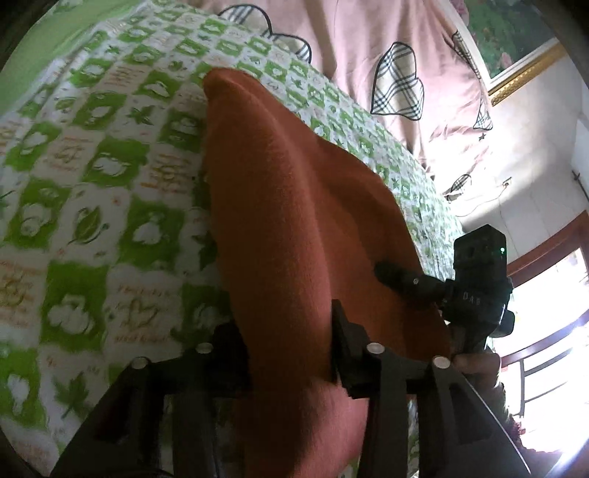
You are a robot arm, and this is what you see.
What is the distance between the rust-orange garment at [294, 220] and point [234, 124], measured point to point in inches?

2.6 inches.

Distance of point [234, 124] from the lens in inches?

4.3 inches.

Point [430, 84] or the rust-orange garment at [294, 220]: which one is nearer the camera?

The rust-orange garment at [294, 220].

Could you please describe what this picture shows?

A black two-fingered gripper is holding up a piece of rust-orange fabric over a bed with a green and white patterned sheet, while another black device held by a hand also grips the cloth on the right.

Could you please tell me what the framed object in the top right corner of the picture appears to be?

A framed picture

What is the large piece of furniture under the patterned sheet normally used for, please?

Sleeping or resting

